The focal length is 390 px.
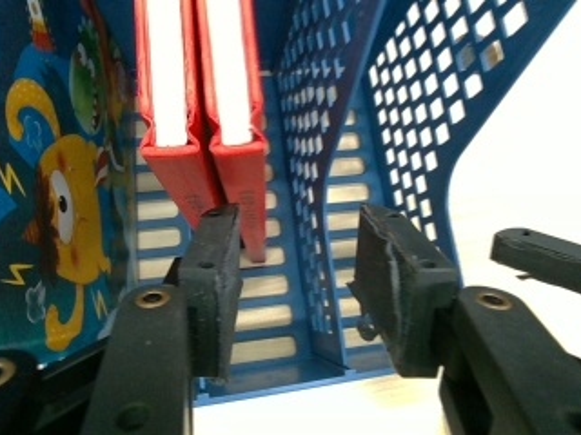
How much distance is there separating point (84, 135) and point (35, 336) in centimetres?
11.5

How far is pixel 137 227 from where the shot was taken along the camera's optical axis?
1.009 feet

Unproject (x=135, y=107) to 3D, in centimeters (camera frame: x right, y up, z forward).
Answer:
(-13.4, 9.5, 33.0)

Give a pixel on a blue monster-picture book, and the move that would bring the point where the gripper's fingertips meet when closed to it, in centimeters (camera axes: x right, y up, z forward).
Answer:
(19, 182), offset (-11.1, 2.1, 3.5)

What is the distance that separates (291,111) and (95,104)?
0.141 m

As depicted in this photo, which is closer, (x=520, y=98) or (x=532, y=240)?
(x=532, y=240)

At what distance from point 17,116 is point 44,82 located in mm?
33

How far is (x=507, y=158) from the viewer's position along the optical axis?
1.263 ft

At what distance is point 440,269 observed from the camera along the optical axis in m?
0.077

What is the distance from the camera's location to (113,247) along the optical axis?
25.0 centimetres

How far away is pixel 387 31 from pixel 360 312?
0.225 meters

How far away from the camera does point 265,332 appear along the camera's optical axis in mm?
308

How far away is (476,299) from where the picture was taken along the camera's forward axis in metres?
0.072

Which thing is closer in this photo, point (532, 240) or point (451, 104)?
point (532, 240)

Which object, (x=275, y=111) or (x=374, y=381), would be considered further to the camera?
(x=275, y=111)

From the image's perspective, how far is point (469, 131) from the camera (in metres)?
0.232

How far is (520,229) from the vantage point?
18.4 centimetres

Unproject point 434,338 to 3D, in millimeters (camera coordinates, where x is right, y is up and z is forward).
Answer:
(28, -24, 79)
